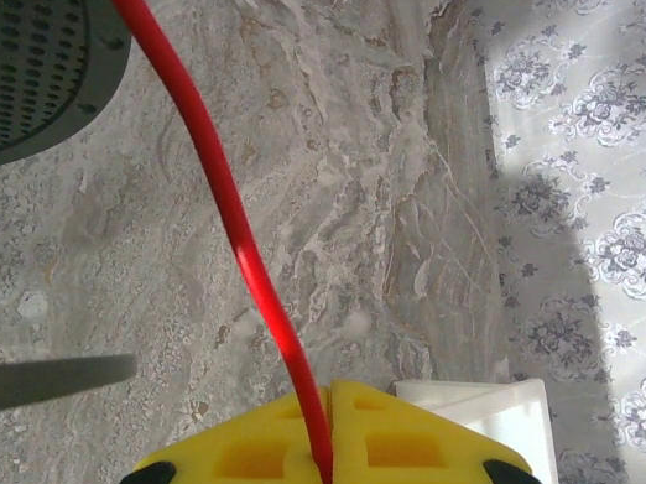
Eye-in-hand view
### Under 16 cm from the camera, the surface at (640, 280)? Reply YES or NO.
NO

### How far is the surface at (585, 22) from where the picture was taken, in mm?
Maybe 390 mm.

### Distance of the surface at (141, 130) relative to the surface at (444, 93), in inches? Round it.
About 10 in, straight-line.

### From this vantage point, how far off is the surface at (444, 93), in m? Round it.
About 0.40 m from the camera.

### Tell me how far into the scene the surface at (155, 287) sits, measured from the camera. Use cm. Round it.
Roughly 22 cm from the viewpoint.

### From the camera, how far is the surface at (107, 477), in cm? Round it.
Somewhere near 19 cm.

